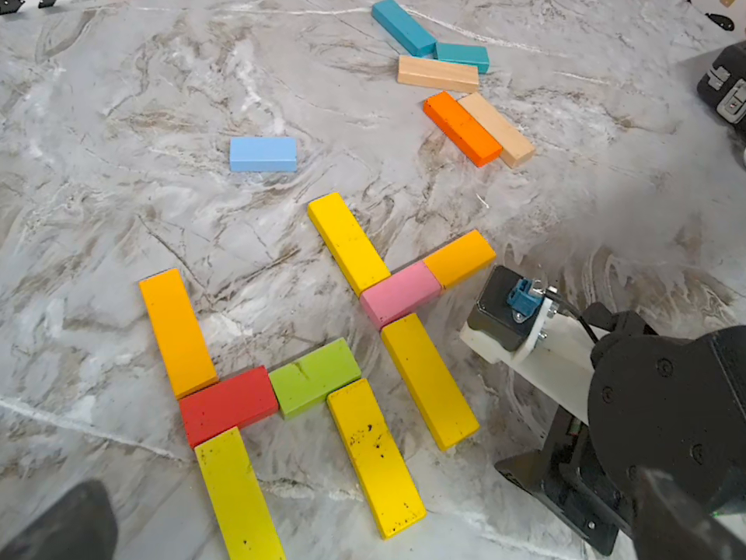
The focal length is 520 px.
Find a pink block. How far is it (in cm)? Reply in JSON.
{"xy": [413, 287], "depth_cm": 41.3}
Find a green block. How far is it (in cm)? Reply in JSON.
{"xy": [325, 371], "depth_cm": 36.8}
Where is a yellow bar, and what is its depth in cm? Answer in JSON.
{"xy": [376, 458], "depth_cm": 34.0}
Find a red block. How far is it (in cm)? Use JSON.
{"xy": [226, 407], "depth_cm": 34.7}
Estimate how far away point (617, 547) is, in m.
0.342
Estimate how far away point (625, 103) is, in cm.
59.6
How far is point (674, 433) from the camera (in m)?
0.181
